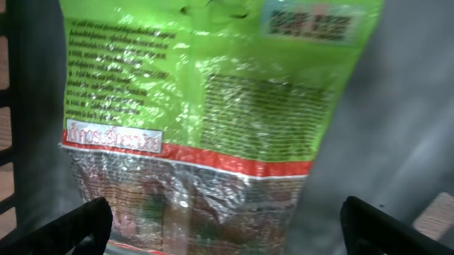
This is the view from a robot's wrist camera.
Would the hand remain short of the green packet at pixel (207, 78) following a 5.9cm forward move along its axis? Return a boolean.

false

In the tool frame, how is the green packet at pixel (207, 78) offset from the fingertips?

0.8cm left / 4.6cm up / 3.2cm forward

